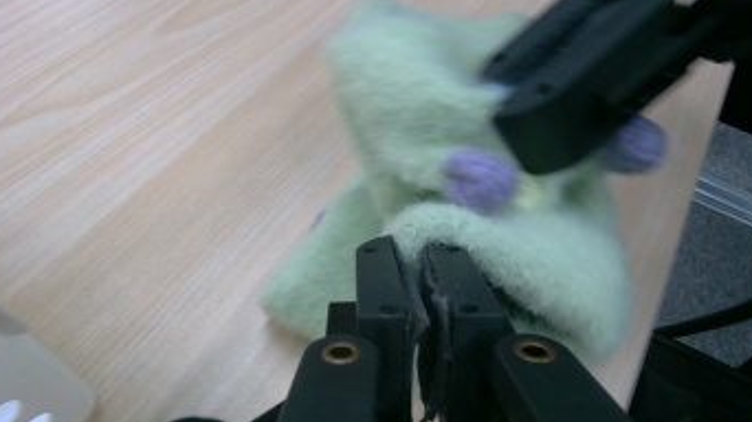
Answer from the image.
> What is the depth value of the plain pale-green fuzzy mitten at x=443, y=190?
Its depth is about 10.1 cm.
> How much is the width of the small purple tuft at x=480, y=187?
I'd estimate 1.6 cm.
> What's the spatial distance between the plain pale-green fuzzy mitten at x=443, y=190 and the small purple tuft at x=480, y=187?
Estimated: 0.8 cm.
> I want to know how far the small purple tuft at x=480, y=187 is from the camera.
Somewhere near 9.7 cm.
